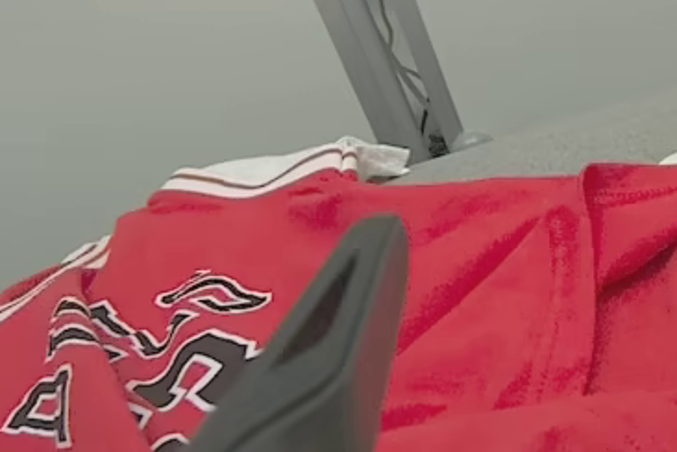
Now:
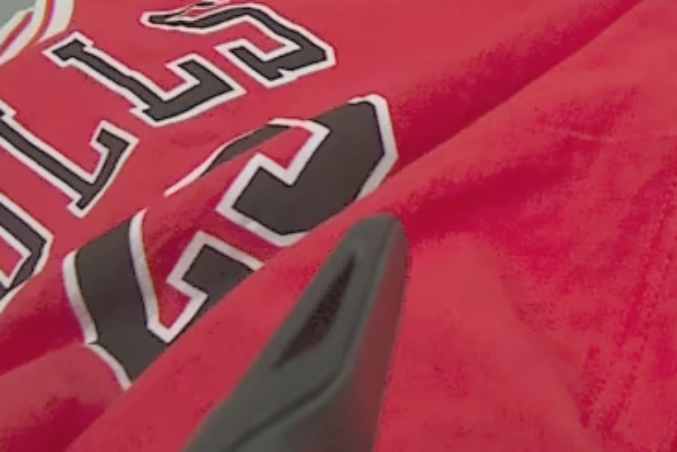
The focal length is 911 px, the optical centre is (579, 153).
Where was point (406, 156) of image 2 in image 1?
hidden
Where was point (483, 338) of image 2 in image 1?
out of view
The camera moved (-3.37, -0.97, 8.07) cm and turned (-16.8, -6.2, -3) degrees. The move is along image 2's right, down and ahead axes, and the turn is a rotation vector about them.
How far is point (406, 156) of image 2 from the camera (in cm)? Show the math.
In image 1: hidden, so can't triangulate
Estimated depth: about 21.3 cm
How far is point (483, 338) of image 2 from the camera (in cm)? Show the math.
In image 1: out of view, so can't triangulate
Estimated depth: about 17.0 cm
